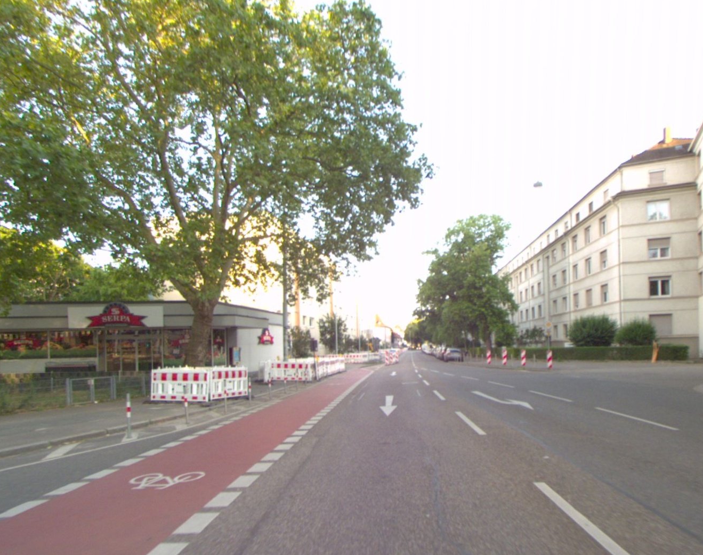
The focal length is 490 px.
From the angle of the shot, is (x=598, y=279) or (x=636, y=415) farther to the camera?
(x=598, y=279)

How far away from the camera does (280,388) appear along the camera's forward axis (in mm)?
22399

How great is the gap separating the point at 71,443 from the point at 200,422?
130 inches

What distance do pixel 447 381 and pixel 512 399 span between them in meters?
7.82

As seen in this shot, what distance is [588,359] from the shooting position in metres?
33.3

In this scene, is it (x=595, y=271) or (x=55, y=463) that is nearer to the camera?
(x=55, y=463)

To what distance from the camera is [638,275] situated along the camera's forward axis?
37709 millimetres

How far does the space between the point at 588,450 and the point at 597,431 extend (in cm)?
176

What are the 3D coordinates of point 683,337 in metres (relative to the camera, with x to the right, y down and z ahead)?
(25.83, 4.61, 35.60)

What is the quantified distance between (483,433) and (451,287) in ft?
154

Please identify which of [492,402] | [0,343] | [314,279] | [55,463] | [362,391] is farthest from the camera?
[314,279]

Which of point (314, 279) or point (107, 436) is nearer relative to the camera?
point (107, 436)

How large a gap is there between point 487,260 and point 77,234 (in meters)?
45.6

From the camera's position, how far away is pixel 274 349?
35068 millimetres

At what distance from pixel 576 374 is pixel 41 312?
26.8 metres

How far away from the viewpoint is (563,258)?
54.1m

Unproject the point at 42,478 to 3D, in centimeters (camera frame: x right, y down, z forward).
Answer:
(-442, 292, 696)

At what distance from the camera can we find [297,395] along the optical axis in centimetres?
1893

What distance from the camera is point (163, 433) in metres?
10.8

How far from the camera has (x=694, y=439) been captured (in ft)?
24.4

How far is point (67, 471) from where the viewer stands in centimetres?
734

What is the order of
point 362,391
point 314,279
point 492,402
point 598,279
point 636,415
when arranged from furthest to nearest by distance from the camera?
point 598,279, point 314,279, point 362,391, point 492,402, point 636,415

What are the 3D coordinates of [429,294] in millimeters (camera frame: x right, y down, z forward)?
(9708, 2265, 58771)
